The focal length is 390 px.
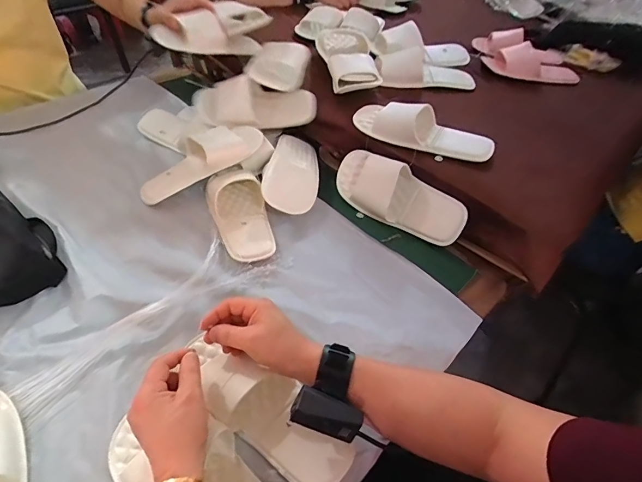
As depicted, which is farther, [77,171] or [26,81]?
[26,81]

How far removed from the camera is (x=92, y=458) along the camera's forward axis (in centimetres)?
42.1

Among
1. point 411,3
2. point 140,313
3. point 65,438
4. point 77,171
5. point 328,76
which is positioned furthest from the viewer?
point 411,3

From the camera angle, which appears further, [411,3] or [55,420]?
[411,3]

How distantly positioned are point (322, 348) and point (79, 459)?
289 mm

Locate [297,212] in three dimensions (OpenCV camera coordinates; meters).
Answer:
(-0.039, -0.048, 0.654)

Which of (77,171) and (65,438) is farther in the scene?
(77,171)

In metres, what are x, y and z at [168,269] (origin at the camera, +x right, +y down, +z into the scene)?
(-0.232, 0.043, 0.587)

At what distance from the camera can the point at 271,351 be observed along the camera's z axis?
425mm

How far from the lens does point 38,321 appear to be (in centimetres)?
51.3

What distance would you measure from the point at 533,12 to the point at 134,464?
1.402m

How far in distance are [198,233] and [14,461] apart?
1.164ft

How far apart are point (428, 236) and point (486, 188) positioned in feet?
0.454

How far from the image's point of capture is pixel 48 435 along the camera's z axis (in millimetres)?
428

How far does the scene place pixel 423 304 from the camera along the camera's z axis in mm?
592

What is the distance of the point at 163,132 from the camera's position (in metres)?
0.796

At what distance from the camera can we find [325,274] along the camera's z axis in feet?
1.985

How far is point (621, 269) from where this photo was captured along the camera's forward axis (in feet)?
3.384

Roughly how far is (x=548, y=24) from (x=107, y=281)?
1.266m

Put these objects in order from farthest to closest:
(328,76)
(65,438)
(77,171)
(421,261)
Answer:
(328,76), (77,171), (421,261), (65,438)

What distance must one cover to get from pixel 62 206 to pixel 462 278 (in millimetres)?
674

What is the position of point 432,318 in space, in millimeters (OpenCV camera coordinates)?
(168, 116, 580)

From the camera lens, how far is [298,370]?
1.392 ft
